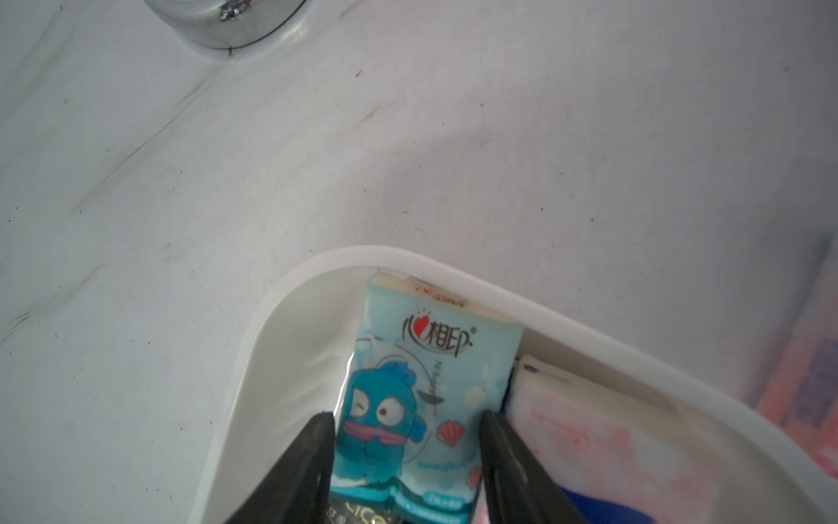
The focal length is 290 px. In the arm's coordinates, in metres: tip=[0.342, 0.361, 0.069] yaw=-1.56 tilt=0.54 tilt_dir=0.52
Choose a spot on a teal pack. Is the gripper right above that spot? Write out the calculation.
Teal pack: pixel (436, 363)
Spot straight below the gripper: (411, 429)
Gap right in the picture ≈ 0.009 m
Gap up in the picture ≈ 0.022 m
Picture right, in the arm's axes = (cos(yaw), sin(yaw)) = (cos(-1.56), sin(-1.56)) = (0.011, -1.000)
Picture up, in the arm's axes = (-sin(yaw), cos(yaw)) = (1.000, 0.011)
Move = gap right × picture right + gap up × picture up = 0.009 × (0.011, -1.000) + 0.022 × (1.000, 0.011) = (0.022, -0.009) m
New position = tip + move = (0.342, 0.361) + (0.022, -0.009) = (0.364, 0.352) m
Length of the move = √(0.022² + (-0.009)²) = 0.024 m
Lined up (within 0.02 m)? 0.024 ≥ 0.02, so no
